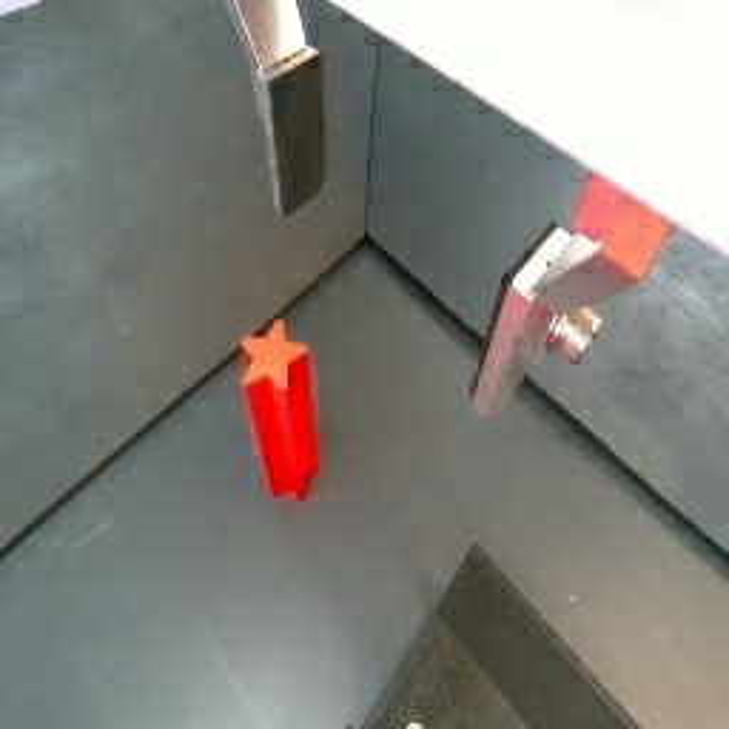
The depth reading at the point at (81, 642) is 26.1 cm.
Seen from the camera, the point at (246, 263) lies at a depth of 35.3 cm.
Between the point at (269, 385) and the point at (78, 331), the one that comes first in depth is the point at (269, 385).
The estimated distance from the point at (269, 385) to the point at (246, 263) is 14.4 cm.
